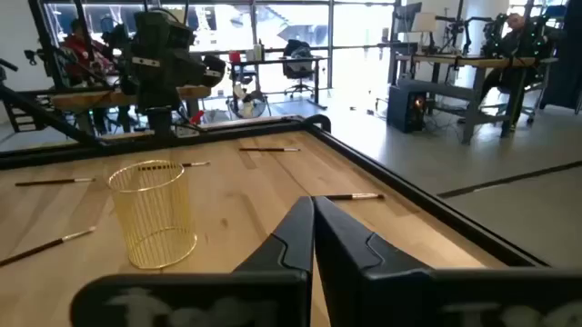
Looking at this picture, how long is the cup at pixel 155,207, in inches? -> 4.9
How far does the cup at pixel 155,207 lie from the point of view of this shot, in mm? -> 310
